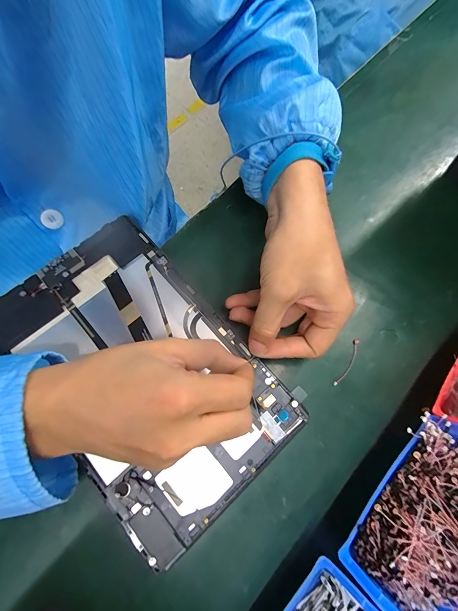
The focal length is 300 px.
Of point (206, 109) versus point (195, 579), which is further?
point (206, 109)

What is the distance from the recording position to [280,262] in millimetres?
208

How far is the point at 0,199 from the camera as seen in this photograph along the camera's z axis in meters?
0.270

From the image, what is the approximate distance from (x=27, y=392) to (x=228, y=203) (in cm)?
24.7

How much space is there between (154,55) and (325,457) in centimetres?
35.2

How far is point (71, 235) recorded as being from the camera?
0.328 meters

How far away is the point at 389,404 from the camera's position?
0.268m

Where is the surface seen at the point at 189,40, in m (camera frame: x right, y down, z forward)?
(-0.035, -0.233, 0.266)

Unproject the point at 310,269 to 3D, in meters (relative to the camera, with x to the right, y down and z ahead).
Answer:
(0.057, -0.025, 0.211)

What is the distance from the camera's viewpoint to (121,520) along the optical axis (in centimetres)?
21.2

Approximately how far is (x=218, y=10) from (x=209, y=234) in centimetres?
18.0

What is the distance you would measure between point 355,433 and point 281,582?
0.445 ft

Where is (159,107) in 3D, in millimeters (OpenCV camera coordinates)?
(-63, -178, 272)

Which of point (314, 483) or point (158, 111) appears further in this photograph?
point (158, 111)

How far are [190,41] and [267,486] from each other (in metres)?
0.386

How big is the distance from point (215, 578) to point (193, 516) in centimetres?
5.6

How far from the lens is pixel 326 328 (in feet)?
0.768

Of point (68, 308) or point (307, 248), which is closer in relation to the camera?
point (307, 248)

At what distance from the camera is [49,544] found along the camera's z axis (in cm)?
22.4

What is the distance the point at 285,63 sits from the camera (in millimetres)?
253

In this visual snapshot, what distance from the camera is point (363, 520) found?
0.205 metres

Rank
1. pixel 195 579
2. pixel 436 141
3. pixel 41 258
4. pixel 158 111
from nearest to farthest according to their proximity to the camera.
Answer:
pixel 195 579 < pixel 158 111 < pixel 41 258 < pixel 436 141

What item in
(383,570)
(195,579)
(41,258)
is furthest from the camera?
(41,258)
